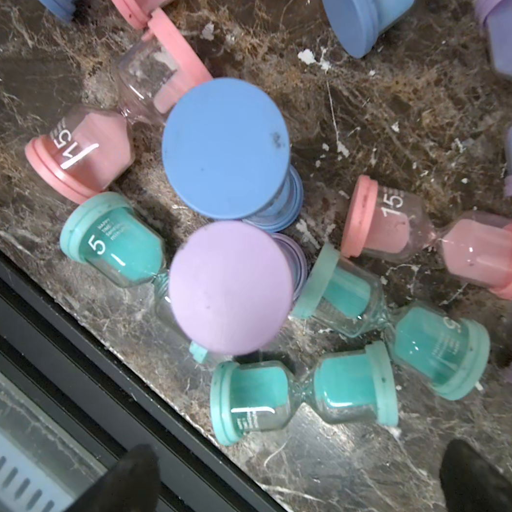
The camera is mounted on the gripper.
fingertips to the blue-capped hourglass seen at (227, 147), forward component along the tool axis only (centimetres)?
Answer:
Something like 5.1 cm.
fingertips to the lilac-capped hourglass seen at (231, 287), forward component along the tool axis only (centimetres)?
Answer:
Something like 3.3 cm.
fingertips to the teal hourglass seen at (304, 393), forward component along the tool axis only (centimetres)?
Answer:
Something like 7.7 cm.
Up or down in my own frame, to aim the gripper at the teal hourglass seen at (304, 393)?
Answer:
In the tool frame, pointing straight at the teal hourglass seen at (304, 393) requires the gripper to move down.
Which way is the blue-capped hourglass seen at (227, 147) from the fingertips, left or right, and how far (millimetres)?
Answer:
It's 25 mm left.
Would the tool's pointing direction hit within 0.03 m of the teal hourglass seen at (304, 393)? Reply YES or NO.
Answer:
NO.
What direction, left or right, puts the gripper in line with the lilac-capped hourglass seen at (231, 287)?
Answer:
Left, that's it.
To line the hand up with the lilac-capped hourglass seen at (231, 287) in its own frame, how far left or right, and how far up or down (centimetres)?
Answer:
Move the gripper 2.4 cm left and 3.5 cm up.
